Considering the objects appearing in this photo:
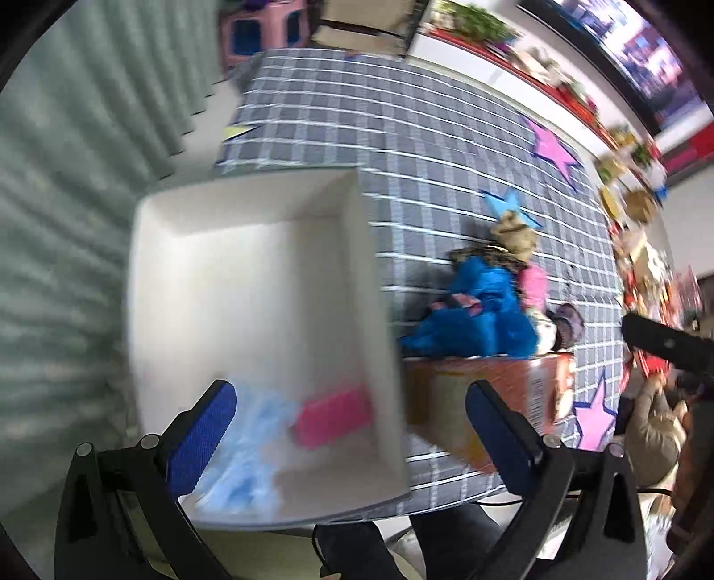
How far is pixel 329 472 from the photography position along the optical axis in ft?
0.793

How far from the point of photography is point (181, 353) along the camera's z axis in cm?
24.4

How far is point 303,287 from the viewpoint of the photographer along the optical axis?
11.12 inches

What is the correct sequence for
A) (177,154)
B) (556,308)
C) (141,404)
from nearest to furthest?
(141,404) < (556,308) < (177,154)

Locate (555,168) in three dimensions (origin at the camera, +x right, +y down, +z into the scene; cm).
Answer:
(44.9, -29.6, 41.8)

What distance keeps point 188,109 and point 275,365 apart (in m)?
1.138

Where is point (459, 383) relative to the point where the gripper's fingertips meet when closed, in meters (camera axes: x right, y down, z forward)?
(0.078, 0.022, 0.048)

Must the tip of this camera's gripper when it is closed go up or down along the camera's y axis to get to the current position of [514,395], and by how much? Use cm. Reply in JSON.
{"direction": "down", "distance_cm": 2.5}

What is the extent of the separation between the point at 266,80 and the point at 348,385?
0.472 metres

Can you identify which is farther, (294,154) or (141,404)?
(294,154)

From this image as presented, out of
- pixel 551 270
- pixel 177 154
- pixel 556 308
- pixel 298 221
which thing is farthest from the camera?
pixel 177 154

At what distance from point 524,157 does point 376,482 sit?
57.5 cm

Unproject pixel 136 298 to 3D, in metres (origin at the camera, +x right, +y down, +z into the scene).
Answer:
(-0.172, -0.004, 0.172)

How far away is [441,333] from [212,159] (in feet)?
3.470

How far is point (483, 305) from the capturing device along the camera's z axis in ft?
0.869

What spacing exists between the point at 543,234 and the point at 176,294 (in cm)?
53.8

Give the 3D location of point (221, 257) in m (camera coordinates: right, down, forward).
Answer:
(-0.139, -0.051, 0.271)

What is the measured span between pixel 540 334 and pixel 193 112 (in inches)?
54.29

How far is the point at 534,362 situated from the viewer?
154 millimetres

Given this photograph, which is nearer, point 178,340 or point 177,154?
point 178,340

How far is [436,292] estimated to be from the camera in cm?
31.1

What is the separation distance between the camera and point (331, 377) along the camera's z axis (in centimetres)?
27.0

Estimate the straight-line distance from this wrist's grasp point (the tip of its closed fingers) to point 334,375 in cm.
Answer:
14.7

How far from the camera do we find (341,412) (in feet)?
0.816

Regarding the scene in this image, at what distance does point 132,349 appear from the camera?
157 mm

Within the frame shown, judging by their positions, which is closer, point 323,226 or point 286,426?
point 286,426

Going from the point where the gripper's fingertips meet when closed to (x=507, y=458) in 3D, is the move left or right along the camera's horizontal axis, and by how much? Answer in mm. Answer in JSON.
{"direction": "right", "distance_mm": 50}
